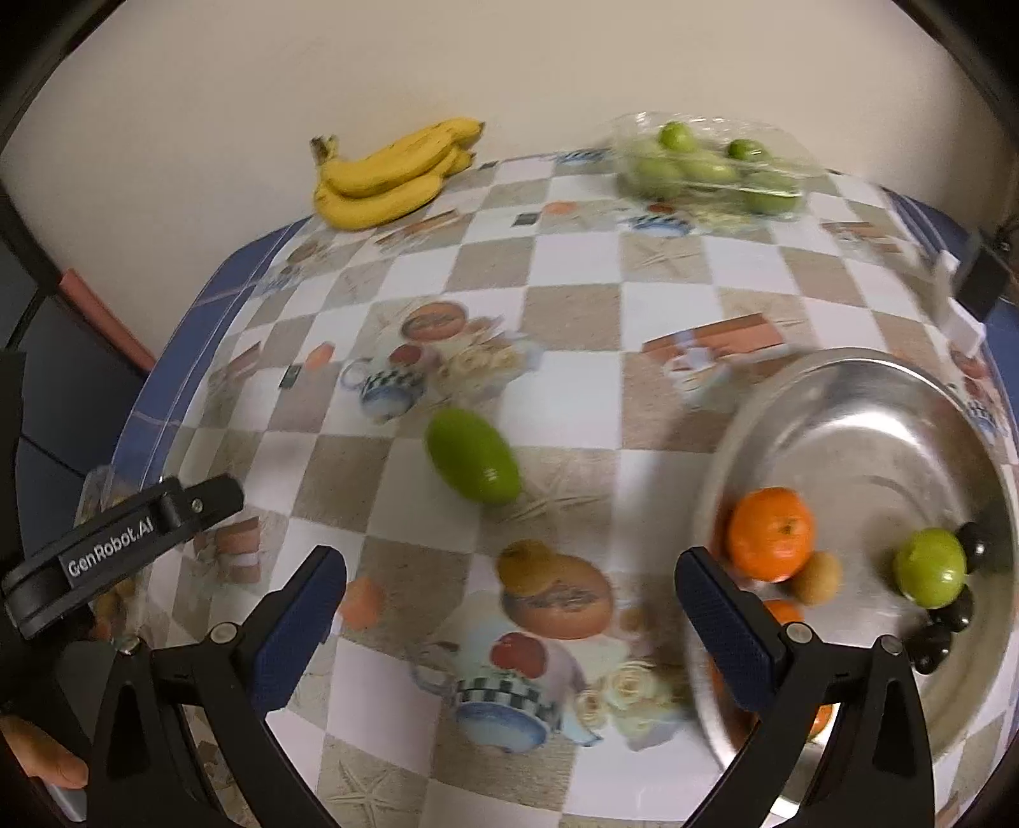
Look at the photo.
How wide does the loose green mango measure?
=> 34 millimeters.
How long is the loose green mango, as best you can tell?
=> 56 millimeters.
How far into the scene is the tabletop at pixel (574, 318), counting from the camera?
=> 238 millimeters.
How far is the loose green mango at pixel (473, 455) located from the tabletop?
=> 119 millimeters.
